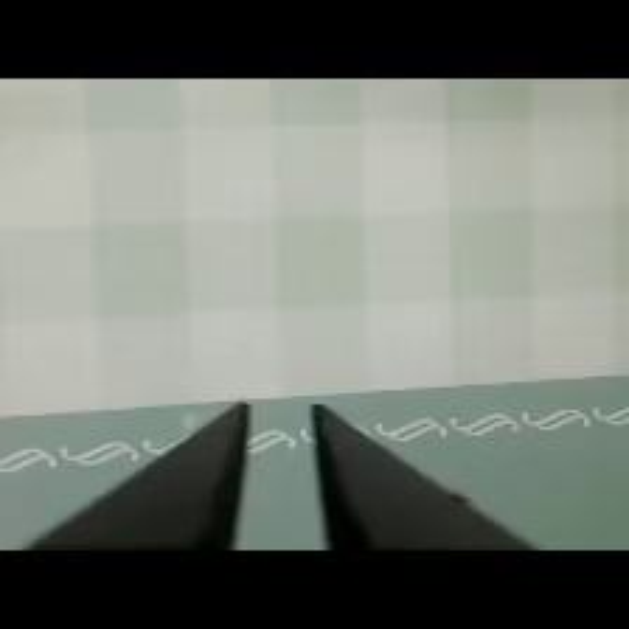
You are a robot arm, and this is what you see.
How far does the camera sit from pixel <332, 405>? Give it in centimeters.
30.1 centimeters
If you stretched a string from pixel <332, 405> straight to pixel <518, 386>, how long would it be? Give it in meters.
0.087 meters
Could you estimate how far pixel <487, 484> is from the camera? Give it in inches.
12.3 inches
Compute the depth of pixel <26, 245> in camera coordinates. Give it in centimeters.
28.3 centimeters
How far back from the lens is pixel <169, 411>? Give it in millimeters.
294 millimeters
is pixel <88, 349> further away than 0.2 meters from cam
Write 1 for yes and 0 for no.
1
